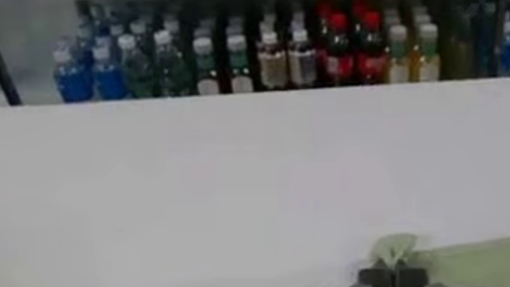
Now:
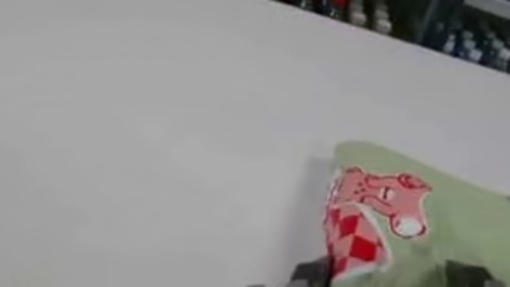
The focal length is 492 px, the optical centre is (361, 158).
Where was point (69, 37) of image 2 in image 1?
[27, 274]
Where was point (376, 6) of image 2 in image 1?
[414, 11]
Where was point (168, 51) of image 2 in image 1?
[161, 239]
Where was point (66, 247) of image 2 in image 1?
out of view
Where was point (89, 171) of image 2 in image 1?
out of view
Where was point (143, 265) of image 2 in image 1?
out of view
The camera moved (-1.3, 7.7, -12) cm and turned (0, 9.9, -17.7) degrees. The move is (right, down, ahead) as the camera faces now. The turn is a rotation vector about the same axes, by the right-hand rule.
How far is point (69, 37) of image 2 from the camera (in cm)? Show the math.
Same point in image 1: (27, 274)
Lens distortion: small
Without the rotation = (27, 274) rotated by (0, -9.9, 17.7) degrees = (-138, 154)
Parallax in x = -138 − 69 = -207 px
Pixels from centre = -138 − 361 = -499 px
Depth = (focal length × move right − pixels from centre × move ahead) ÷ parallax = (492 × (-1.3) − (-499) × (-12)) ÷ (-207) = (-639.6 − 5988) ÷ (-207) = -6627.6 ÷ (-207) = 32.0 cm
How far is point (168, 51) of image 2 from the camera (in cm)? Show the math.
Same point in image 1: (161, 239)
Lens distortion: small
Without the rotation = (161, 239) rotated by (0, -9.9, 17.7) degrees = (37, 162)
Parallax in x = 37 − 168 = -131 px
Pixels from centre = 37 − 361 = -324 px
Depth = (focal length × move right − pixels from centre × move ahead) ÷ parallax = (492 × (-1.3) − (-324) × (-12)) ÷ (-131) = (-639.6 − 3888) ÷ (-131) = -4527.6 ÷ (-131) = 34.6 cm
